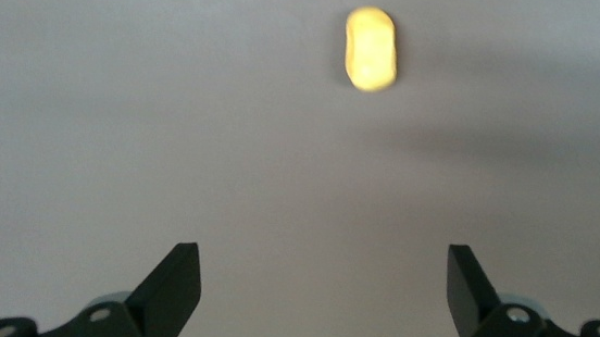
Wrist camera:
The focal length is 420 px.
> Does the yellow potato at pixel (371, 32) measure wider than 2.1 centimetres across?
Yes.
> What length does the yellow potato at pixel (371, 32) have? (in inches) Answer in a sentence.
A ruler laid along the yellow potato at pixel (371, 32) would read about 3.5 inches.
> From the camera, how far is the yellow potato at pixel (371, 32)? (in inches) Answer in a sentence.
Relative to the camera, the yellow potato at pixel (371, 32) sits at a depth of 17.2 inches.
